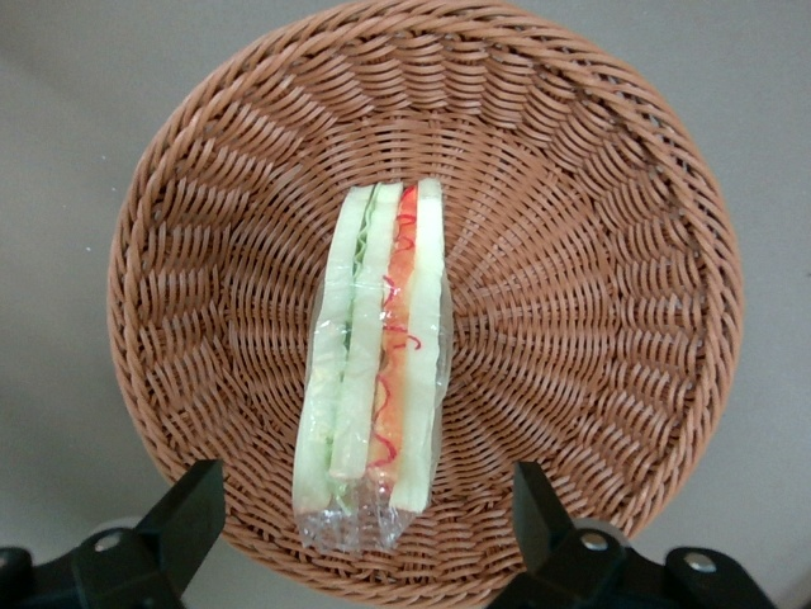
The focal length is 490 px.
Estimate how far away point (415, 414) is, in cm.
17.7
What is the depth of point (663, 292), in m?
0.235
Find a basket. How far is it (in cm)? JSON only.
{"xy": [608, 319], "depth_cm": 26.3}
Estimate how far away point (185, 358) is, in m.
0.261
